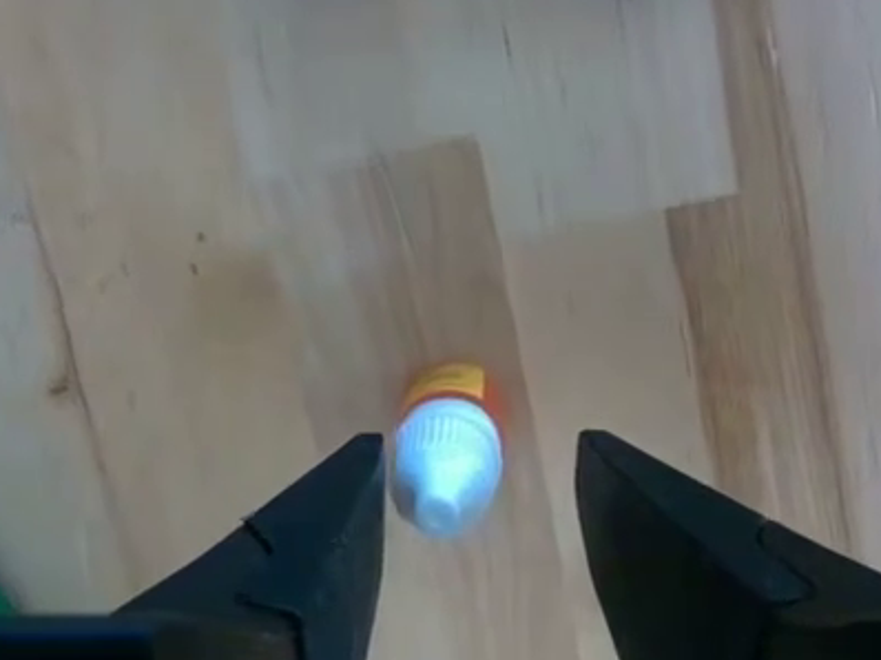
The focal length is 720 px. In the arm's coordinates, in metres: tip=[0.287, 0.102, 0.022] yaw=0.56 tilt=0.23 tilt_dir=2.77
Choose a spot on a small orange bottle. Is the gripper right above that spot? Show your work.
Small orange bottle: pixel (446, 452)
Spot straight below the gripper: (496, 469)
Gap right in the picture ≈ -0.007 m
Gap up in the picture ≈ 0.003 m
Picture right, in the arm's axes = (cos(yaw), sin(yaw)) = (cos(0.56), sin(0.56)) = (0.847, 0.531)
Picture up, in the arm's axes = (-sin(yaw), cos(yaw)) = (-0.531, 0.847)
Move = gap right × picture right + gap up × picture up = -0.007 × (0.847, 0.531) + 0.003 × (-0.531, 0.847) = (-0.008, -0.001) m
New position = tip + move = (0.287, 0.102) + (-0.008, -0.001) = (0.279, 0.101) m
Distance to move = √((-0.008)² + (-0.001)²) = 0.008 m
Lined up (within 0.02 m)? 0.008 < 0.02, so yes
